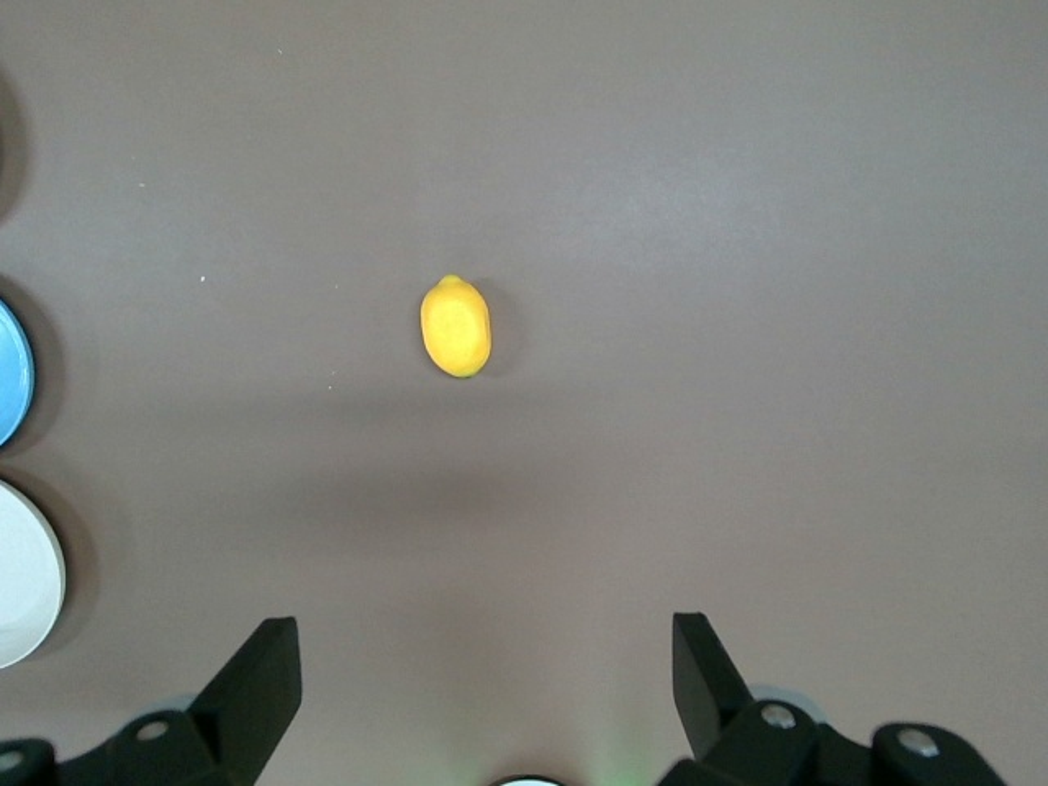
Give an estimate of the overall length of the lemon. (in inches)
~3.4 in.

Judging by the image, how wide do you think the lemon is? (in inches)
~2.3 in.

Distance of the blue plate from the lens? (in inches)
~24.4 in.

